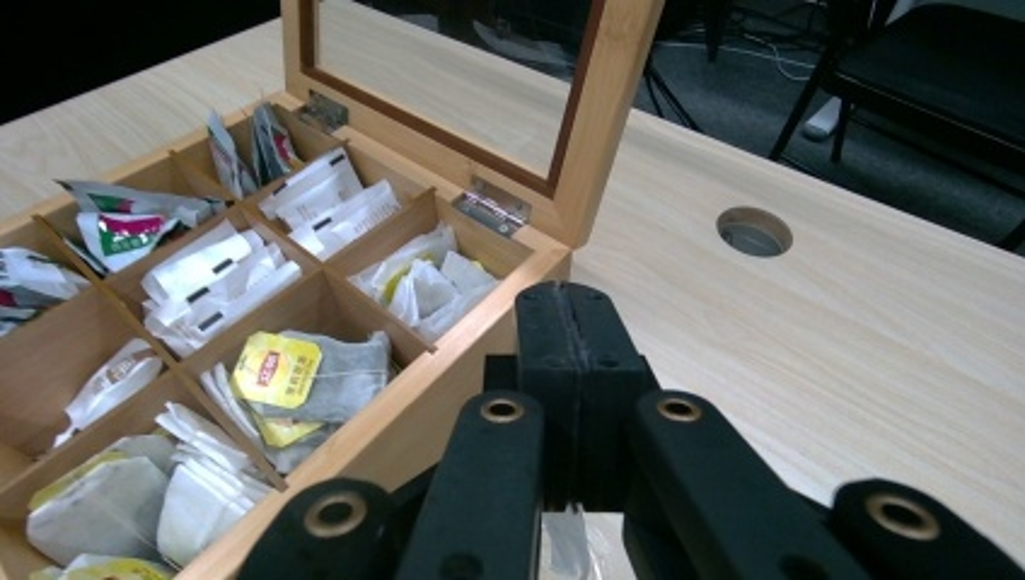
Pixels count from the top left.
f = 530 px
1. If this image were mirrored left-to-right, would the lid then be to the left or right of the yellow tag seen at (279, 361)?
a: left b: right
a
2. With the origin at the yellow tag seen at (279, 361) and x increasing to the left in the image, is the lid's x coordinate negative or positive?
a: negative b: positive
a
